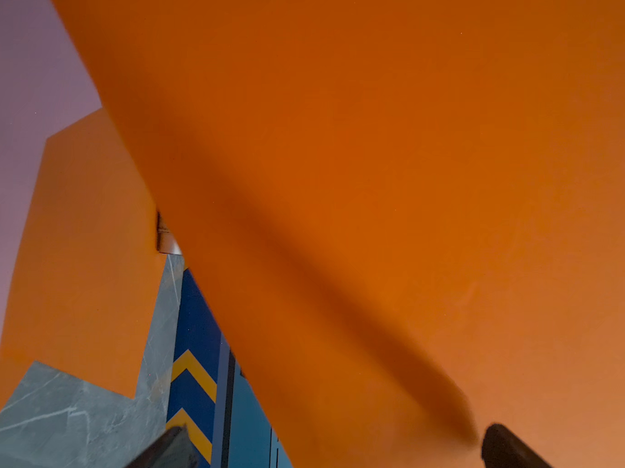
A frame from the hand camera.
Own-frame vertical end effector shift toward the orange sheet near column 410, row 171 ... Up
the orange sheet near column 410, row 171 left-right relation to gripper ... Right
fingertips to the orange sheet near column 410, row 171 along approach axis ... 2.6 cm
